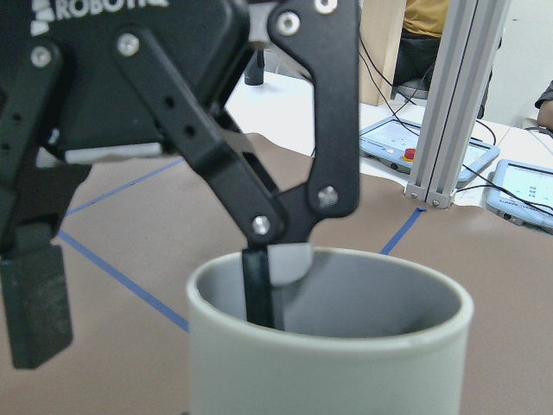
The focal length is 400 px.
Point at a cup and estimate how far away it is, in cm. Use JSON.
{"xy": [373, 341], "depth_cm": 9.6}
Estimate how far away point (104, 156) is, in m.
0.118
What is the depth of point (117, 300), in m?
0.439
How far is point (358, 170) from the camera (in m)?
0.109
